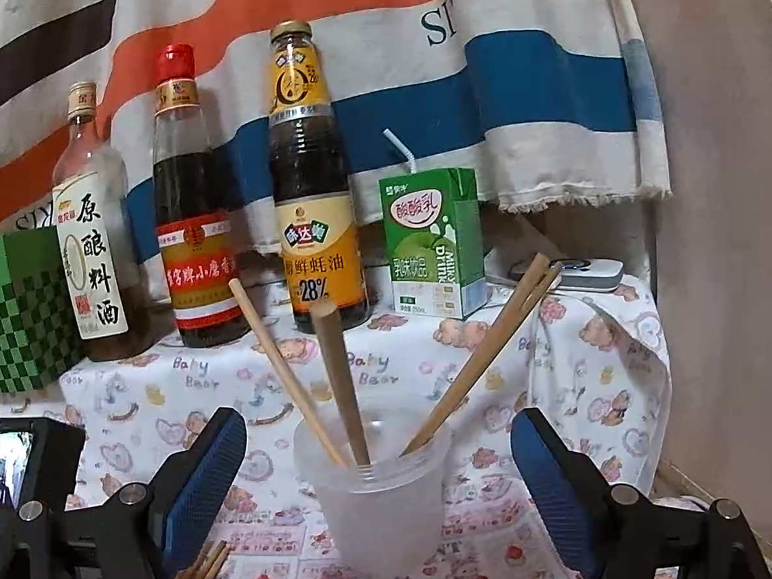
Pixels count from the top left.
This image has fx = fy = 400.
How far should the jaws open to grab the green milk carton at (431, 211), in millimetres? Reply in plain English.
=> The physical width of the green milk carton at (431, 211) comes out to 73 millimetres.
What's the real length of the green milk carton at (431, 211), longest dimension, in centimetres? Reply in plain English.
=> Physically, the green milk carton at (431, 211) is about 11 centimetres in length.
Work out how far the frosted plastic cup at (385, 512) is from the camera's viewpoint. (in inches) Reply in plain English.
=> The frosted plastic cup at (385, 512) appears at a camera distance of 8 inches.
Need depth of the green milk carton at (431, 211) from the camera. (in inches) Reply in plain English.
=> The green milk carton at (431, 211) lies at roughly 11 inches from the camera.
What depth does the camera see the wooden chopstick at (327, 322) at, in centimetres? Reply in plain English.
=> The depth of the wooden chopstick at (327, 322) is 11 centimetres.
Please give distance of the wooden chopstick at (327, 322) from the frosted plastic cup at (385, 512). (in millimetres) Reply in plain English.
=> distance from the wooden chopstick at (327, 322) to the frosted plastic cup at (385, 512) is roughly 147 millimetres
